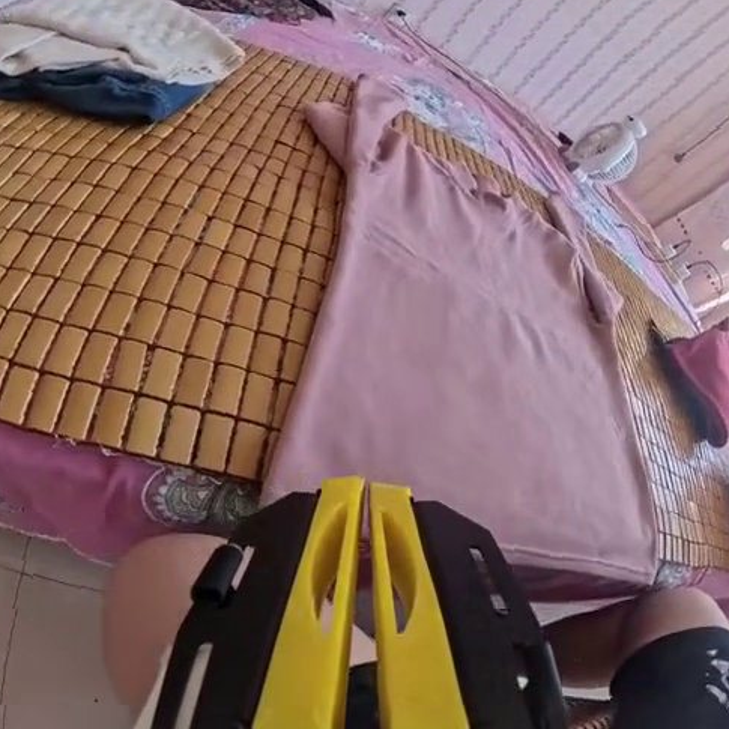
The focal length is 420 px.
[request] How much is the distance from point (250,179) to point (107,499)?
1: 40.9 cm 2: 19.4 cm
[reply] 1
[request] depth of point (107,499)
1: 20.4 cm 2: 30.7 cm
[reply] 2
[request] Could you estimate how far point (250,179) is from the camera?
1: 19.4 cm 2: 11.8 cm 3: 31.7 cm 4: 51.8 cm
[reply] 4
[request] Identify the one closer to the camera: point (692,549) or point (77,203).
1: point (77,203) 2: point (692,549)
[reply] 1
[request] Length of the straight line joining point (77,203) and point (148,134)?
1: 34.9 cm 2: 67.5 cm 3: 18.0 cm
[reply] 3
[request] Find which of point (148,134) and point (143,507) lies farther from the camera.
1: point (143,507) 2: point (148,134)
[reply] 2
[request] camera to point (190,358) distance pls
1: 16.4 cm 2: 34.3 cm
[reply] 2
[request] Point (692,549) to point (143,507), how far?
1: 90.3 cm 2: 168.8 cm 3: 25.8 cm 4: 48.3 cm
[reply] 1
